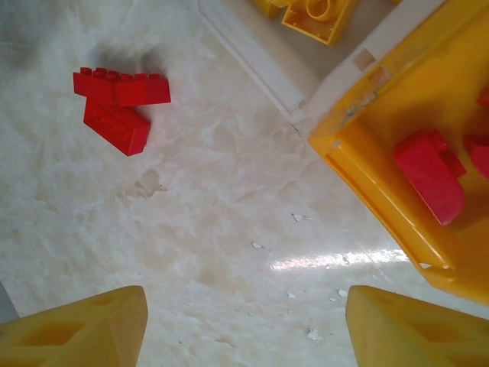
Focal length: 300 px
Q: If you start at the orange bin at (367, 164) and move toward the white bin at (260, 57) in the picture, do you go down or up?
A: Up
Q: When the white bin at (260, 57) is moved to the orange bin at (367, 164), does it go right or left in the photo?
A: Right
